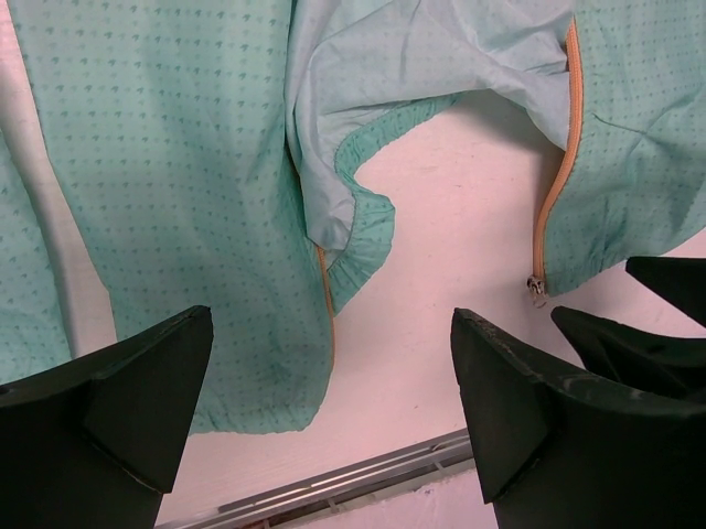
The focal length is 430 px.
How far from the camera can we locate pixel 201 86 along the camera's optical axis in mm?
164

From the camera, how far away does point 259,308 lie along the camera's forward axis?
0.21m

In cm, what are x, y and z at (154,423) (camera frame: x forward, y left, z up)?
(10.7, 4.7, -3.9)

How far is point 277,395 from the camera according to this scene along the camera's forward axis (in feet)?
0.77

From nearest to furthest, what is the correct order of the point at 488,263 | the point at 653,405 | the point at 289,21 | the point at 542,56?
1. the point at 653,405
2. the point at 289,21
3. the point at 542,56
4. the point at 488,263

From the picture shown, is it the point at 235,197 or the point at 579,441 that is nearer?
the point at 579,441

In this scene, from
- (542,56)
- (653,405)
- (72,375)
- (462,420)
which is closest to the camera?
(653,405)

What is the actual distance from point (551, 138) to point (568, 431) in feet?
0.68

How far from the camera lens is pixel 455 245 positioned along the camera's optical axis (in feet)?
0.91

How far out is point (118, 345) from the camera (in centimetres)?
10.6

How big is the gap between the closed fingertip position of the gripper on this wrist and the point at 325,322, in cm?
8.6

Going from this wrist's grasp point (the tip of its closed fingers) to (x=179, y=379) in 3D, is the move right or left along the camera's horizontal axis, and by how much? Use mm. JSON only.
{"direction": "left", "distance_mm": 42}

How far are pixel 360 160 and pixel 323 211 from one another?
49 mm

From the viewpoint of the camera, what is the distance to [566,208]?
279 mm

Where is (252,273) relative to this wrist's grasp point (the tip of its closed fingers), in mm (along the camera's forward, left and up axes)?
(52, 38, 14)

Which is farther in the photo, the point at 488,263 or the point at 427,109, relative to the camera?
the point at 488,263

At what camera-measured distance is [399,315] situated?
0.926 feet

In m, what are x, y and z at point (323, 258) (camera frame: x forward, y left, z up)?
(0.239, 0.011, 0.006)

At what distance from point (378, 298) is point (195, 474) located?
0.531 feet

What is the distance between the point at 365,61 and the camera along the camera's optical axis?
0.620 feet

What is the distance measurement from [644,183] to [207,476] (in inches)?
13.61

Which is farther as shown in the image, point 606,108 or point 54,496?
point 606,108

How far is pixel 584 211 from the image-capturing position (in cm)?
28.6

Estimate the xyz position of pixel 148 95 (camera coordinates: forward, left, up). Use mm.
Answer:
(174, 79, 70)

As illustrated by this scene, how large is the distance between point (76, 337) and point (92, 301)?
0.86 inches

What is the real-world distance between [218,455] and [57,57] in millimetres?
230

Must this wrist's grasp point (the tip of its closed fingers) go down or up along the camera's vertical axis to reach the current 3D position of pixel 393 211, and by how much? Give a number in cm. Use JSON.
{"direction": "up", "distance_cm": 4.4}
